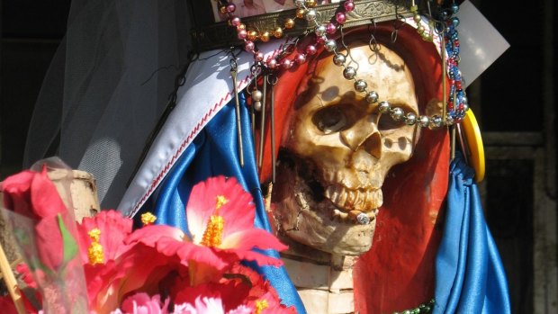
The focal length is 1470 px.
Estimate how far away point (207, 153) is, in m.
1.095
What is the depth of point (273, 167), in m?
1.089
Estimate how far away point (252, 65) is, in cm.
107.9
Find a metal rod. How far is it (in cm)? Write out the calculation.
Pixel: (273, 130)
Edge pixels: (273, 76), (274, 183)
Size in pixels = √((274 − 273)² + (183 − 76)²) = 107 px
Physical size ≈ 7.8 cm
Depth = focal length × physical size / size in pixels = 1470 × 7.8 / 107 = 107.2 cm
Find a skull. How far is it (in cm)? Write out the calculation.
Pixel: (344, 152)
Edge pixels: (311, 246), (380, 44)
Size in pixels = √((380 − 311)² + (246 − 44)²) = 213 px
Physical size ≈ 16.0 cm
Depth = focal length × physical size / size in pixels = 1470 × 16.0 / 213 = 110.4 cm
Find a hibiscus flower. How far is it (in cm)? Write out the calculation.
Pixel: (214, 231)
Edge pixels: (130, 240), (272, 235)
Size in pixels = √((272 − 130)² + (240 − 235)²) = 142 px
Physical size ≈ 8.2 cm
Depth = focal length × physical size / size in pixels = 1470 × 8.2 / 142 = 84.9 cm
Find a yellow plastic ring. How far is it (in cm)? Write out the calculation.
Pixel: (474, 145)
Edge pixels: (468, 110), (480, 181)
Size in pixels = √((480 − 468)² + (181 − 110)²) = 72 px
Physical size ≈ 5.8 cm
Depth = focal length × physical size / size in pixels = 1470 × 5.8 / 72 = 118.4 cm
